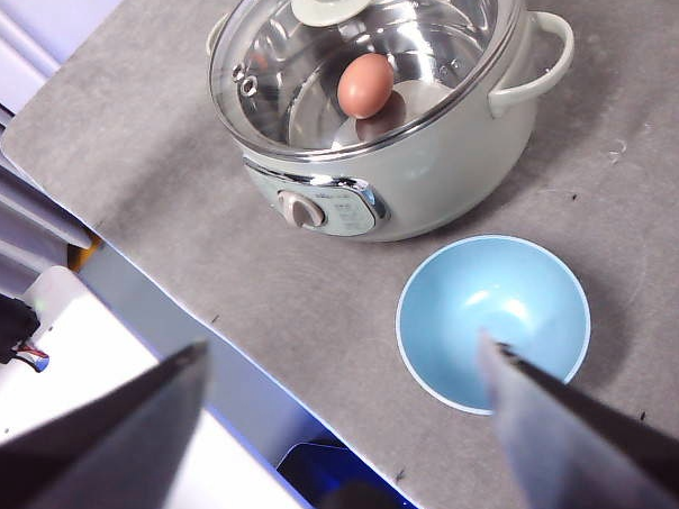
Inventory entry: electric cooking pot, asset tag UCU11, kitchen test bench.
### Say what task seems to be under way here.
The gripper seems to be moving an egg between the pot and the bowl, though the direction isn't clear.

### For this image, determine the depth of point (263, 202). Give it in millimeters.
Approximately 516 mm

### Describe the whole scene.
A pale electric pot with a control knob on its front stands on a grey surface, with a brown egg visible in it. An empty light blue bowl sits nearby, and blurry dark gripper fingers reach in from the bottom of the view. Past the edge of the surface are white and blue objects and part of some dark equipment with wires.

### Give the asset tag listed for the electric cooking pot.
UCU11

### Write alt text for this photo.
A robot gripper's view of a grey surface holding a pale electric pot with an egg in it and a light blue bowl.

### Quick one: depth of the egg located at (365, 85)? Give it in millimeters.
Approximately 413 mm

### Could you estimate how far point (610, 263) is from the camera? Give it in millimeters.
Approximately 366 mm

